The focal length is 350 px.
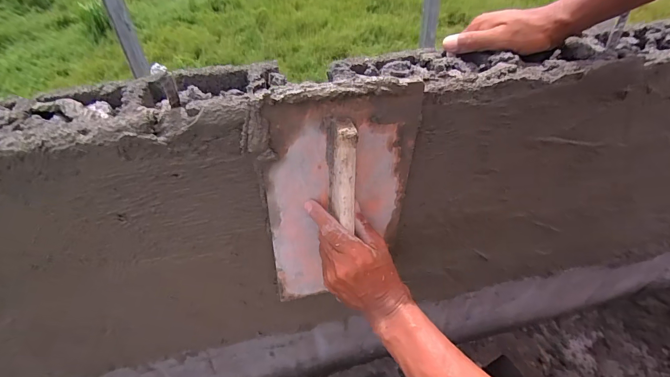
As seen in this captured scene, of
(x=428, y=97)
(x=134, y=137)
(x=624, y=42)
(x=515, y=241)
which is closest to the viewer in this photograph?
(x=134, y=137)

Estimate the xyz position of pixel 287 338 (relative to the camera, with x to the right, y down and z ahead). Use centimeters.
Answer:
(-8.4, 26.7, 63.1)

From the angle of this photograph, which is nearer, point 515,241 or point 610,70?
point 610,70

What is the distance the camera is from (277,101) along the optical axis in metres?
0.318

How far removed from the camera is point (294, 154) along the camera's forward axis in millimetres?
363

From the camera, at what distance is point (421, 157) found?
42.3cm

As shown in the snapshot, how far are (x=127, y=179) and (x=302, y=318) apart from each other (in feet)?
1.202

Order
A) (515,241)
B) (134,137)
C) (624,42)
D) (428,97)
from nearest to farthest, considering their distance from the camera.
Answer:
(134,137), (428,97), (624,42), (515,241)

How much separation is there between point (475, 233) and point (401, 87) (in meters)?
0.305

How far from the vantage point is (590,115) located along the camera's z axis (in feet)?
1.403

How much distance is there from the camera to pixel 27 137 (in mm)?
319

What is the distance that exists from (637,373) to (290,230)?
0.901m

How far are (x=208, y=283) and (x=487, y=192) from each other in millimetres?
411

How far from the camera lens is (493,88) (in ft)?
1.245

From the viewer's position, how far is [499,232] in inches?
22.02

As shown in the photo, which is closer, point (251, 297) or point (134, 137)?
point (134, 137)

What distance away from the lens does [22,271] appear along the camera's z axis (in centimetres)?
41.2

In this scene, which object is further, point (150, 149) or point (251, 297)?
point (251, 297)

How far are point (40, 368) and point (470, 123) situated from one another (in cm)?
72.2

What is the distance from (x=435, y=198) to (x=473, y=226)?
9.9cm

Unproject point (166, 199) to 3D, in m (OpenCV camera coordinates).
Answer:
(-0.182, 0.012, 0.383)

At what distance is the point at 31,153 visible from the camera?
317 millimetres

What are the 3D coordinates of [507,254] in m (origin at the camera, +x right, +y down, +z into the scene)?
(0.295, 0.113, 0.604)
